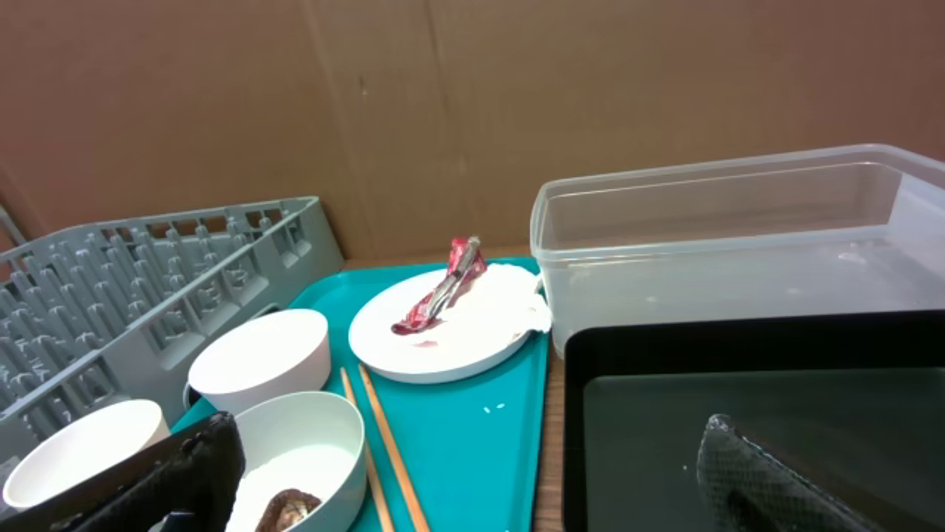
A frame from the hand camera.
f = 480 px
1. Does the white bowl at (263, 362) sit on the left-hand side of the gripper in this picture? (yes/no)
yes
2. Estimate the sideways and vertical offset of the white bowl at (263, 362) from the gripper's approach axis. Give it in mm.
193 to the left, then 198 down
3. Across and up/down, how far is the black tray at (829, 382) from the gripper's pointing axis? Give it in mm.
247 to the right, then 138 down
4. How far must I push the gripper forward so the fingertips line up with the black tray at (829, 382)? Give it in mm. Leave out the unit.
194
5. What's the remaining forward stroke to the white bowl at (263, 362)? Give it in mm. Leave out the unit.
295
